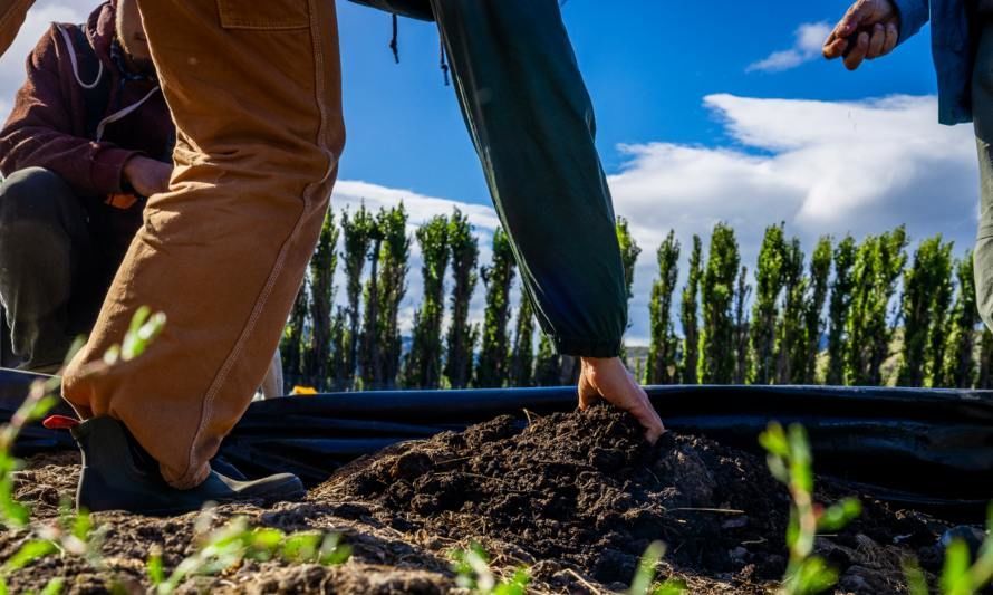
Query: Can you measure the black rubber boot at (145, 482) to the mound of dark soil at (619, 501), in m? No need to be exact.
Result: Estimated: 0.61 m.
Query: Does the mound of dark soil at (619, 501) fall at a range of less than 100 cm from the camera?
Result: No
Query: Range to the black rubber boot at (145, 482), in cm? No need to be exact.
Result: Roughly 152 cm.
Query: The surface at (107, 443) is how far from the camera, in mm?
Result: Somewhere near 1501 mm.
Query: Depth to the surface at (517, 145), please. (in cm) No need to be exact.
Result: Around 167 cm.
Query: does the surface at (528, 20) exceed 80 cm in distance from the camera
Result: Yes
